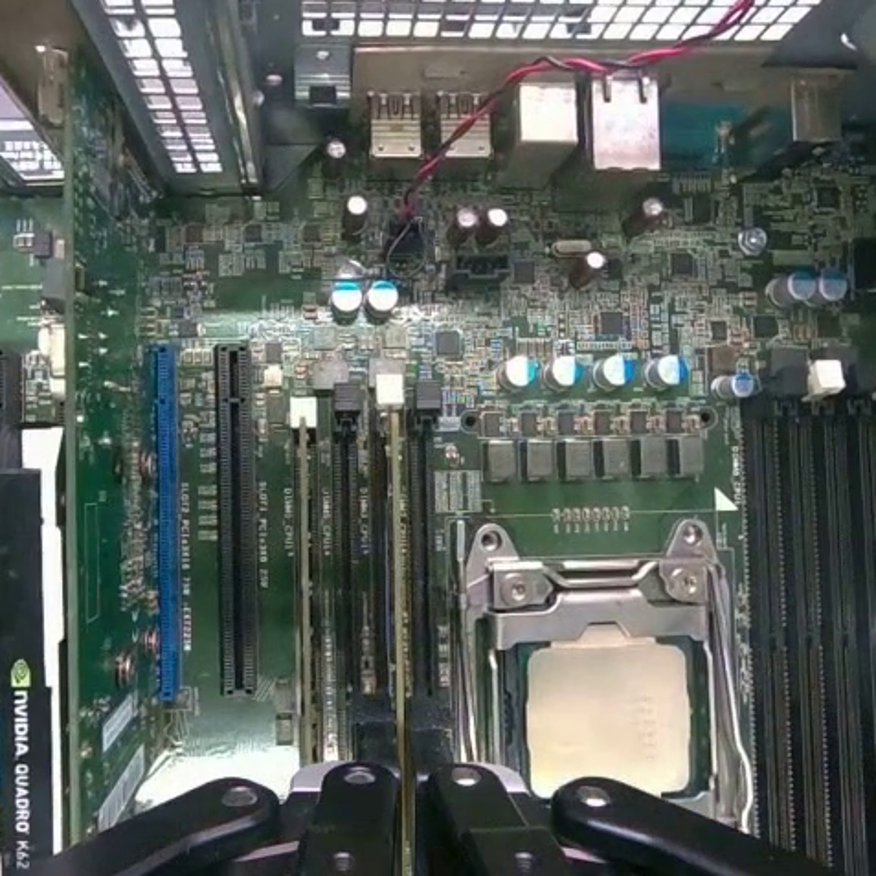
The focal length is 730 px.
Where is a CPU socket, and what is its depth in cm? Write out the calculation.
Position in the image: (608, 695)
Endpoints: (460, 675), (736, 670)
Span in the image = √((736 - 460)² + (675 - 670)²) = 276 px
Physical span ≈ 7.5 cm
Depth = focal length · physical span / span in the image = 730 · 7.5 / 276 = 19.8 cm
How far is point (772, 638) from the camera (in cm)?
19.6
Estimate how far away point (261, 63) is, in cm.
16.7
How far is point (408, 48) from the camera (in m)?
0.164
